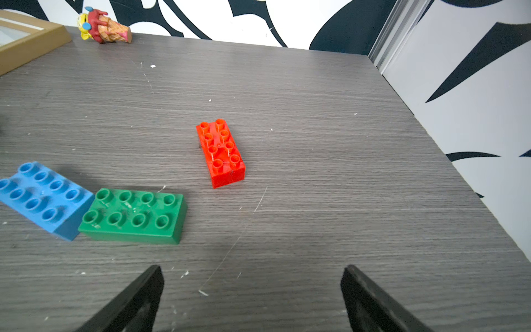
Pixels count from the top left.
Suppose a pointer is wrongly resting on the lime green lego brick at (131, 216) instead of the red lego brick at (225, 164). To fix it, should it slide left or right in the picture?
right
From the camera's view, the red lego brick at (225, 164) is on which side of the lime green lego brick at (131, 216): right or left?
right
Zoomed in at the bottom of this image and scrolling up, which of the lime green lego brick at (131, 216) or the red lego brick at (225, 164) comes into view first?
the lime green lego brick
